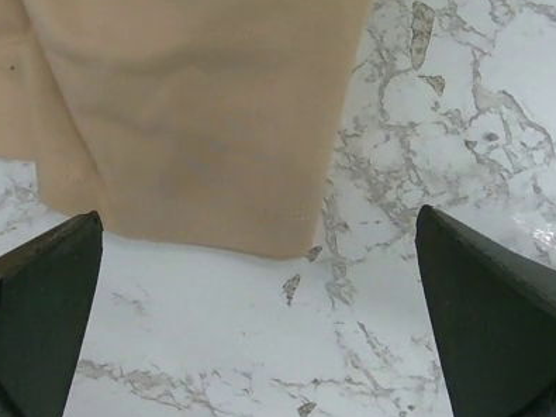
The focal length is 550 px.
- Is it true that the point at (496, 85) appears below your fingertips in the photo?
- No.
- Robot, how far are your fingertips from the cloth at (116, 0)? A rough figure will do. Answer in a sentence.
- From the fingertips, the distance to the cloth at (116, 0) comes to 5 inches.
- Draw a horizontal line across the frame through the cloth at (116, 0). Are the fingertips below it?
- Yes.
